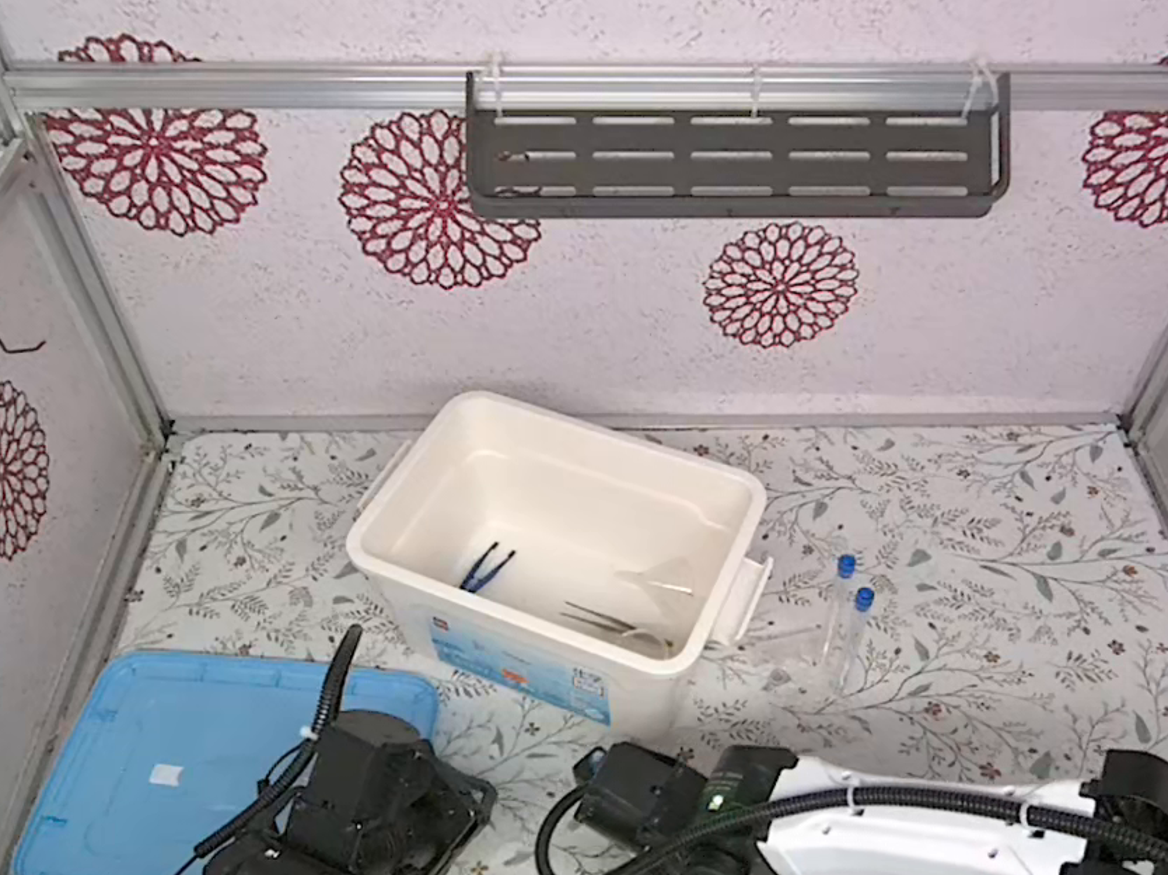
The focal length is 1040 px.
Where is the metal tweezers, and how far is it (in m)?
(574, 611), 1.064 m
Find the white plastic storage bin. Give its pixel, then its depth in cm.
(516, 545), 111.8 cm
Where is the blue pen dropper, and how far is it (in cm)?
(468, 583), 108.5 cm
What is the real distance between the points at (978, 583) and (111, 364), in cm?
98.7
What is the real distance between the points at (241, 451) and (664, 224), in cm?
55.2
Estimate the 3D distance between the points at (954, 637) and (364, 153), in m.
0.758
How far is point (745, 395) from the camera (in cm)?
127.7
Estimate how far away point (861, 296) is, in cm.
116.3
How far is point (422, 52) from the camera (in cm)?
94.1
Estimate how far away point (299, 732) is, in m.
0.673
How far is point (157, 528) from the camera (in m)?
1.158
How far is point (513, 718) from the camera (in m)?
0.992
